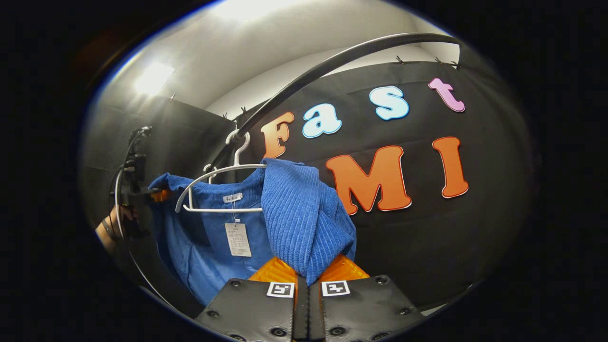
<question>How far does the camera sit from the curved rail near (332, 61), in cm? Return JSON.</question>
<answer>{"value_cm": 13.7}</answer>
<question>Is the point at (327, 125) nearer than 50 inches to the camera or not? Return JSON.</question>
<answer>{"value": true}</answer>
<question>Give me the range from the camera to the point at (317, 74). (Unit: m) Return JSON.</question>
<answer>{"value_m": 0.161}</answer>
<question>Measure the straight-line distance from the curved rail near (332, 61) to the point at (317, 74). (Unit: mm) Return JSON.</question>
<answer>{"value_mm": 31}</answer>
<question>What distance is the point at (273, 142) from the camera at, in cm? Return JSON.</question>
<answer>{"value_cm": 106.7}</answer>
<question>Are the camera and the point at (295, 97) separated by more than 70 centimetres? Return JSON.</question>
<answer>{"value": true}</answer>
